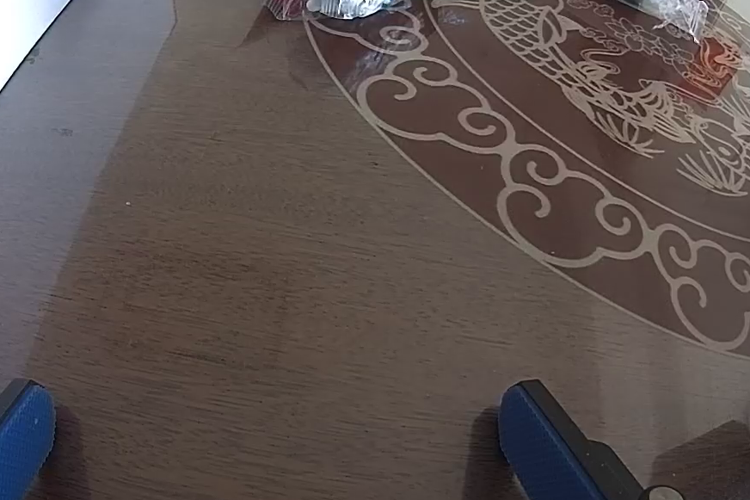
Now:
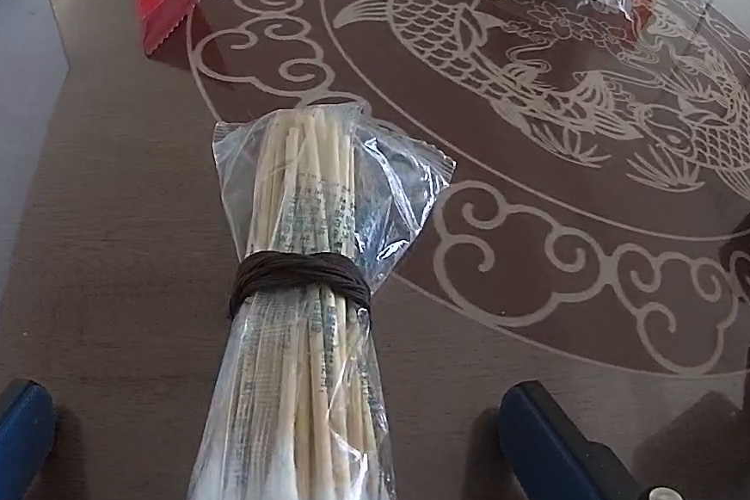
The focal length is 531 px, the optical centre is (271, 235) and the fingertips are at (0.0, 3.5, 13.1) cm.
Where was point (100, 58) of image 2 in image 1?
[207, 13]
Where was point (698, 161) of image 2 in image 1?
[745, 174]
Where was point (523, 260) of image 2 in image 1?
[575, 215]
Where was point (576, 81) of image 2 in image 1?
[641, 86]
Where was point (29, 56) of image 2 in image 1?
[141, 4]
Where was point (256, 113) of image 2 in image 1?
[354, 62]
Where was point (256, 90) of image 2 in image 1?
[357, 44]
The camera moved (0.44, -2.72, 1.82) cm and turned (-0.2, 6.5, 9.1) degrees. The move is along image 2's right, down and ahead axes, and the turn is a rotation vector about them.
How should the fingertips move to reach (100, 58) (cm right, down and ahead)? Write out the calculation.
In image 1: (207, 13)
Lens distortion: too large to triangulate
Depth ≈ 19.2 cm
Right of the camera ≈ -6.7 cm
Down from the camera ≈ -6.9 cm
From the fingertips = (right, down, depth) - fingertips = (-6.7, -6.9, 19.2) - (0.0, 3.5, 13.1) = (-6.7, -10.4, 6.1) cm
Between the fingers? no
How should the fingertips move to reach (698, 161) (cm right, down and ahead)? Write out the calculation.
In image 1: (745, 174)
Lens distortion: too large to triangulate
Depth ≈ 16.3 cm
Right of the camera ≈ 17.4 cm
Down from the camera ≈ -3.0 cm
From the fingertips = (right, down, depth) - fingertips = (17.4, -3.0, 16.3) - (0.0, 3.5, 13.1) = (17.4, -6.5, 3.2) cm
Between the fingers? no
